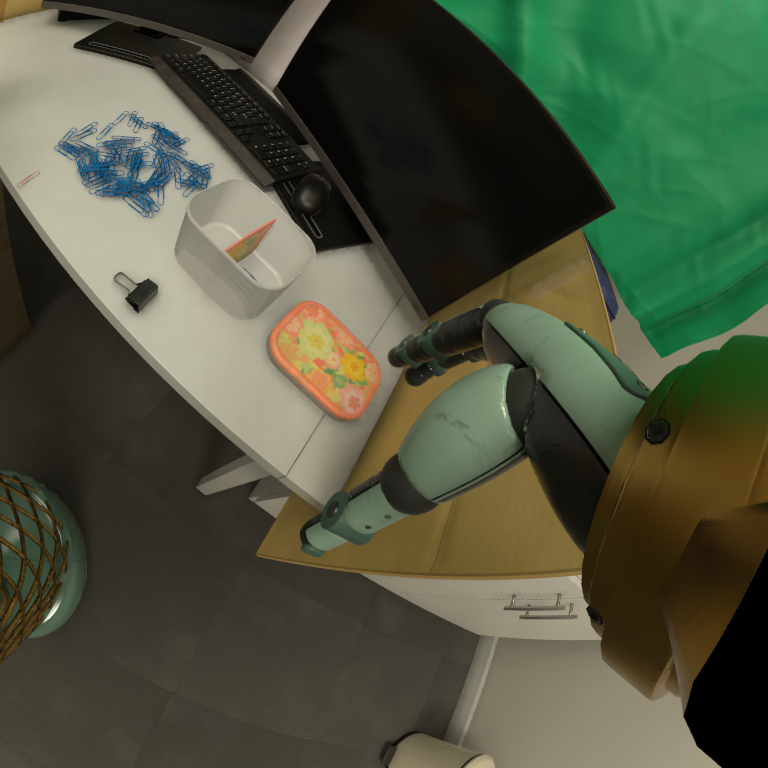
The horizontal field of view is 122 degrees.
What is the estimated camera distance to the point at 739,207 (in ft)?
1.43

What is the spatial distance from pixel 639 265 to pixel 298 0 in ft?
3.12

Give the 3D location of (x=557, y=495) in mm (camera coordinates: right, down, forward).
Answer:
(32, 21, 59)

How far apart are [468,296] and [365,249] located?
194 millimetres

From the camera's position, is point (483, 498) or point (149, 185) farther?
point (149, 185)

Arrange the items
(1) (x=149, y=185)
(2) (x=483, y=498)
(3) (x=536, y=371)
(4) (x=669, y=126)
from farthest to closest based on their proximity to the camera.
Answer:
(4) (x=669, y=126) → (1) (x=149, y=185) → (2) (x=483, y=498) → (3) (x=536, y=371)

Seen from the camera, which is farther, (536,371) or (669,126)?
(669,126)

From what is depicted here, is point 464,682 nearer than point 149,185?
No

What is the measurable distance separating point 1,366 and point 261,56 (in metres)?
1.06

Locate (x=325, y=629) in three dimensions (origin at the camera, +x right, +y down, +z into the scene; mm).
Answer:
(-198, 830, 1010)

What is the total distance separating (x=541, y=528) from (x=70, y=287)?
131.9 cm

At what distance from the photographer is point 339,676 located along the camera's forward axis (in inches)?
37.73

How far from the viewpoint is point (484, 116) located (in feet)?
1.08

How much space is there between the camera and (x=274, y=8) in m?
0.38

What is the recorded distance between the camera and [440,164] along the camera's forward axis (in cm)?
39.9

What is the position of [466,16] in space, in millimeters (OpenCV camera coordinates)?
(161, -718, 425)

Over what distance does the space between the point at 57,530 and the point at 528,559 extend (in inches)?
31.58

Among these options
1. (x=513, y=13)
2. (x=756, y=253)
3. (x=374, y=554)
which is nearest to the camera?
(x=374, y=554)

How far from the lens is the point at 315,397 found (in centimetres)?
41.1

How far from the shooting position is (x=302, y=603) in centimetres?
100.3

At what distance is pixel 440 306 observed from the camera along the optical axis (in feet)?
1.65

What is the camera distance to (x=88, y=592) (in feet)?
1.98

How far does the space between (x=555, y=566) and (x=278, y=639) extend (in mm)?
1107
